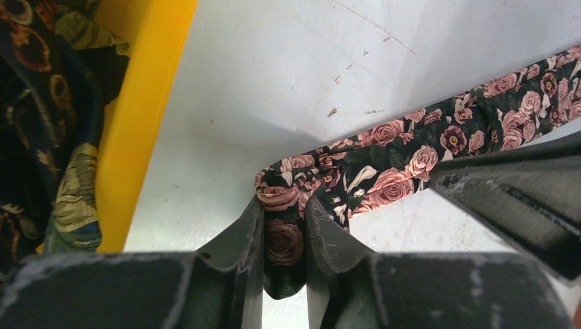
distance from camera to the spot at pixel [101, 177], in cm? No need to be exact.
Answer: I'd estimate 8 cm.
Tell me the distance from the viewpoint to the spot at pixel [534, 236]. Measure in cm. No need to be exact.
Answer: It's 15 cm away.
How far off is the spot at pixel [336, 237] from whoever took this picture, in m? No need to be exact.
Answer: Somewhere near 0.09 m.
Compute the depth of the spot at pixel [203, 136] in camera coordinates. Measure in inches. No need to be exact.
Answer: 6 in.
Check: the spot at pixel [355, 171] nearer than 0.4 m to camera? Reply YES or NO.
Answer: YES
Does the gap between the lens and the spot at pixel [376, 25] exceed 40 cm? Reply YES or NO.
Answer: NO
